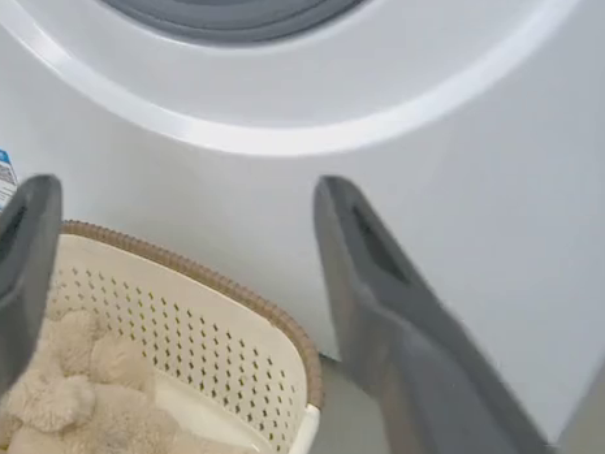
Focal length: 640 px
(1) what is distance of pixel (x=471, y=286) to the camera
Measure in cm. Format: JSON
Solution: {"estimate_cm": 45.6}
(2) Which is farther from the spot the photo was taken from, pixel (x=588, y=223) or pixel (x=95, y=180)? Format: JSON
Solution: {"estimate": "pixel (x=95, y=180)"}
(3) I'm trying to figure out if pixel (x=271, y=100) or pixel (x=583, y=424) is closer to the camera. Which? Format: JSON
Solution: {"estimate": "pixel (x=271, y=100)"}
